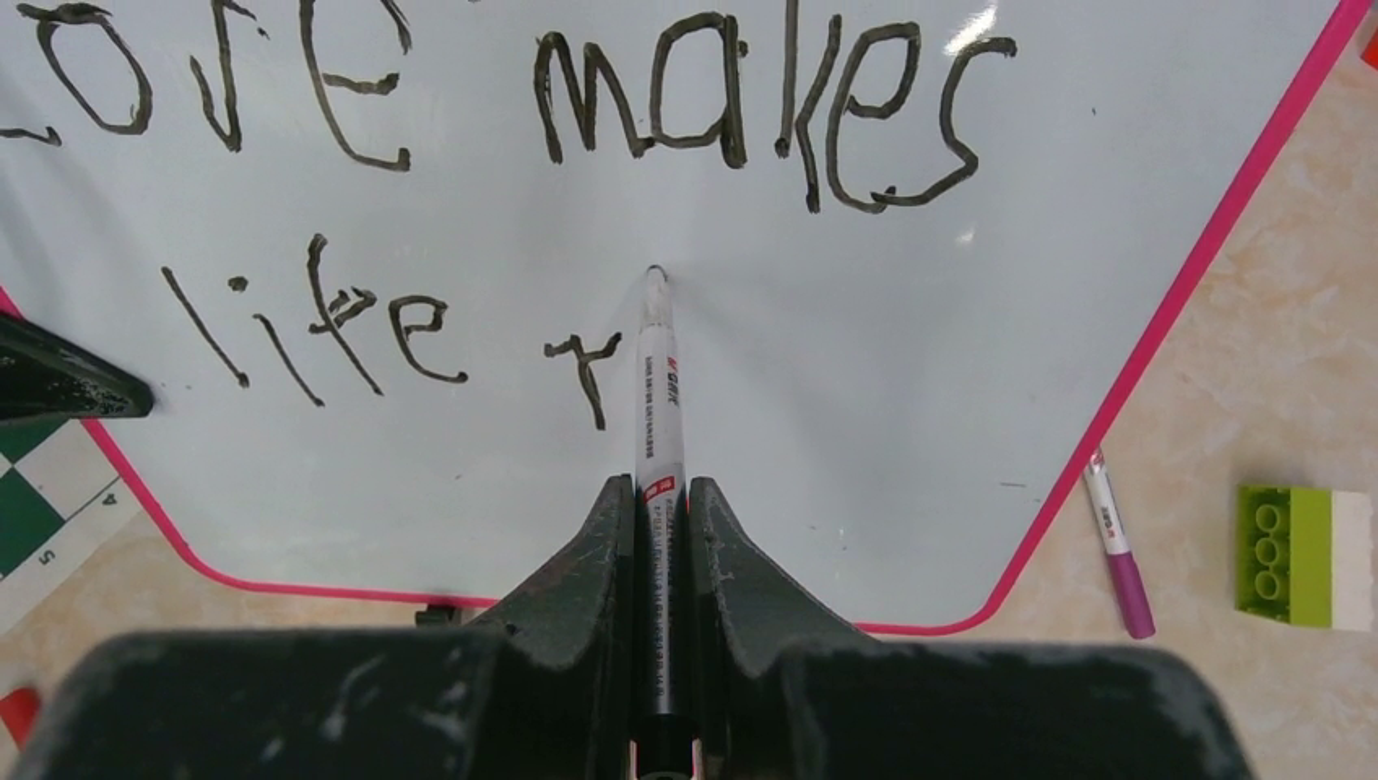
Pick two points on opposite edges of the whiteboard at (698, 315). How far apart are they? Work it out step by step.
True size ≈ 34.5 cm
Edge pixels: (26, 315), (1172, 315)
Size in pixels = 1172 - 26 = 1146 px
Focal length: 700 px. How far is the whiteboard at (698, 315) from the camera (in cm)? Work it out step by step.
Distance from the camera = focal length × true size / size in pixels = 700 × 34.5 / 1146 = 21.1 cm
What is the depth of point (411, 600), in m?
0.315
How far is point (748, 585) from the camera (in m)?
0.088
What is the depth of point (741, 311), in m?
0.205
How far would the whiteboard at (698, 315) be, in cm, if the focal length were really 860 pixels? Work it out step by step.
Distance from the camera = focal length × true size / size in pixels = 860 × 34.5 / 1146 = 25.9 cm
